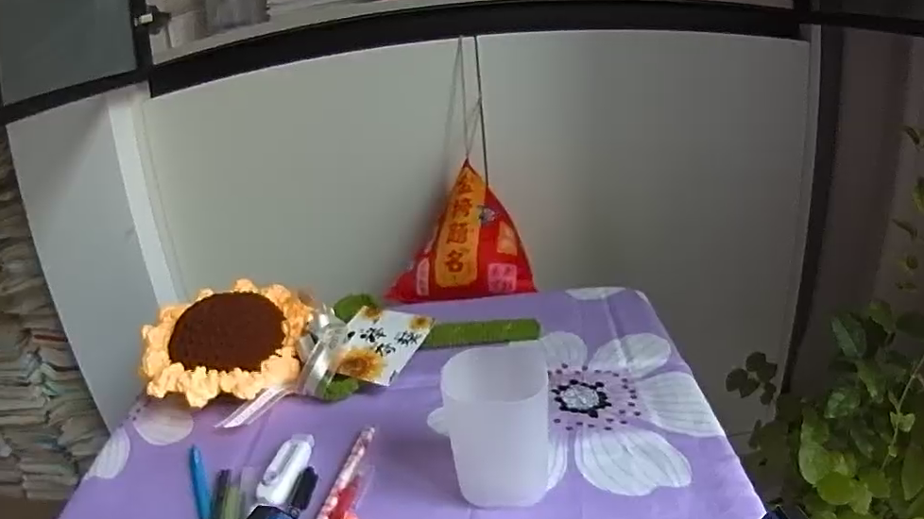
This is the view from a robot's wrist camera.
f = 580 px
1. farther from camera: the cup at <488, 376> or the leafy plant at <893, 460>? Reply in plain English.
Of the cup at <488, 376> and the leafy plant at <893, 460>, the more remote from the camera is the leafy plant.
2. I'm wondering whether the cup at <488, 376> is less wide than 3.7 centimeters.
No
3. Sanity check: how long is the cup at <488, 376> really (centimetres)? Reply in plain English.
Tip to tip, the cup at <488, 376> measures about 11.4 centimeters.
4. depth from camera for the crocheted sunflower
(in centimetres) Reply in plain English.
Seen from the camera, the crocheted sunflower lies at a depth of 51.2 centimeters.
